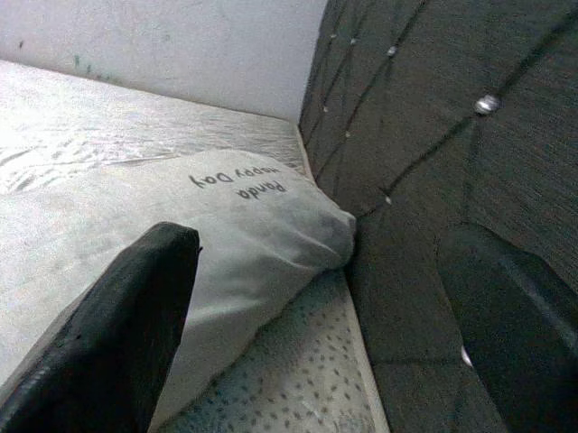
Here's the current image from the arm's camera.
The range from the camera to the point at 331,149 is 84.3 centimeters.
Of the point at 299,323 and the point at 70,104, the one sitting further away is the point at 70,104.
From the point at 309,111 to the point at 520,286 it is 118.0 centimeters.
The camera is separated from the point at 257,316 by 39.1 centimeters.
